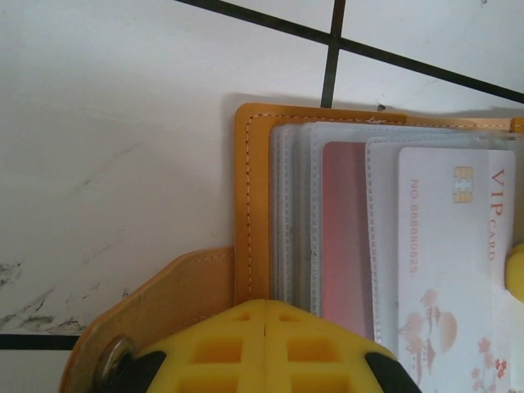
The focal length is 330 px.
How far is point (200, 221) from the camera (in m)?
0.09
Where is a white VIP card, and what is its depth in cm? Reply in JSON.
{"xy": [455, 191], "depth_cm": 9.9}
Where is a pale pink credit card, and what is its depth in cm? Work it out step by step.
Location: (346, 268)
Opposite edges: (322, 241), (368, 239)
Span in the image = sqrt((368 - 322)**2 + (241 - 239)**2) = 46 px
Physical span ~ 1.3 cm
Depth = focal length * physical span / span in the image = 330 * 1.3 / 46 = 9.3 cm
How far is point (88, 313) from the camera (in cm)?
8.7
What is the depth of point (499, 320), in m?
0.11
